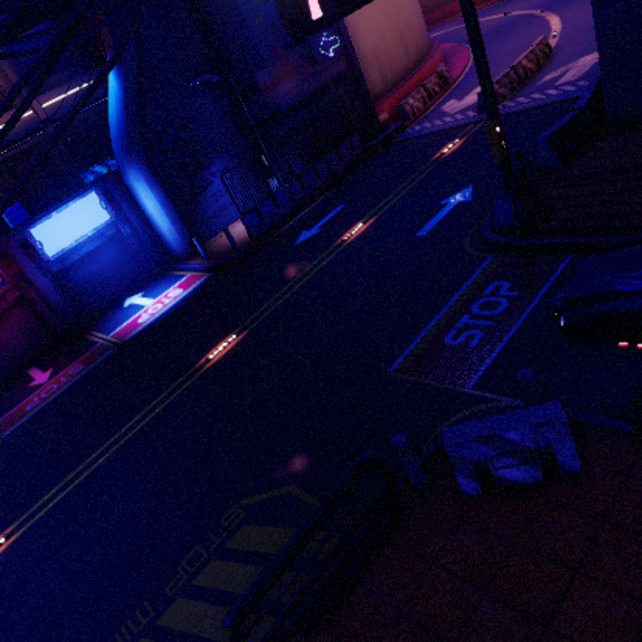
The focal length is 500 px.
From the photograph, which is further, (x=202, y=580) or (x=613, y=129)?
(x=613, y=129)

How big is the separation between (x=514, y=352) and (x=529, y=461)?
299 centimetres

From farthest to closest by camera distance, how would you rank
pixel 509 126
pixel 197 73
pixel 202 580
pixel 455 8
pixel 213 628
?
pixel 455 8 → pixel 197 73 → pixel 509 126 → pixel 202 580 → pixel 213 628

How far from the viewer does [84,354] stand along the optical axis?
745 inches

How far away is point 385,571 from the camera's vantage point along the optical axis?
619 centimetres

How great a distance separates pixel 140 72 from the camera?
2132 cm

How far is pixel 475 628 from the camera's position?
5.23 meters

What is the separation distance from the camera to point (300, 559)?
7088 millimetres

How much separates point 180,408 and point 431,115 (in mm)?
20371

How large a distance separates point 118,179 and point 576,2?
30.2 meters

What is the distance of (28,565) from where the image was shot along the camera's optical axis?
955cm

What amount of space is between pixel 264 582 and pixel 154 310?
52.0 ft

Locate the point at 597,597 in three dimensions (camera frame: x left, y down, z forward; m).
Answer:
(-2.81, 2.84, 5.05)

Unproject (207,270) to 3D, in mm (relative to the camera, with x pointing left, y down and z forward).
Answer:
(4875, -2065, 20920)

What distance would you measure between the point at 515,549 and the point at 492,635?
3.36 ft

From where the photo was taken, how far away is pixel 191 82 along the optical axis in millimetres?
20901

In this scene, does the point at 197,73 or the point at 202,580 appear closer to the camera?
the point at 202,580

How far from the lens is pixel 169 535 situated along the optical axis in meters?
8.60

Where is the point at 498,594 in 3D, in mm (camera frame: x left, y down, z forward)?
(-1960, 3057, 5437)

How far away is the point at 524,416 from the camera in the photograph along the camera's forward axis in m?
6.23

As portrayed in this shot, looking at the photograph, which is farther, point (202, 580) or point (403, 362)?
point (403, 362)

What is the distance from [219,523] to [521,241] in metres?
8.81

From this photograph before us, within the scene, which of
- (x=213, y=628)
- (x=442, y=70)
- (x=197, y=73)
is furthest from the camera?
(x=442, y=70)
